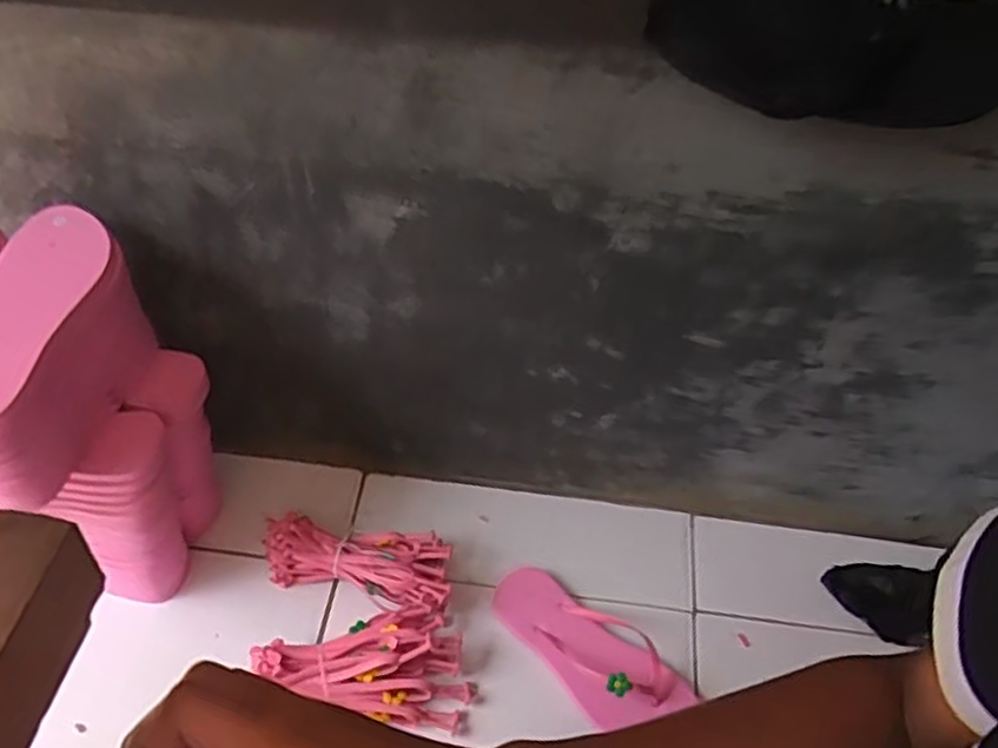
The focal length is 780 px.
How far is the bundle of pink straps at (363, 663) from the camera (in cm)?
80.8
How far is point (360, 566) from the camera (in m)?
0.823
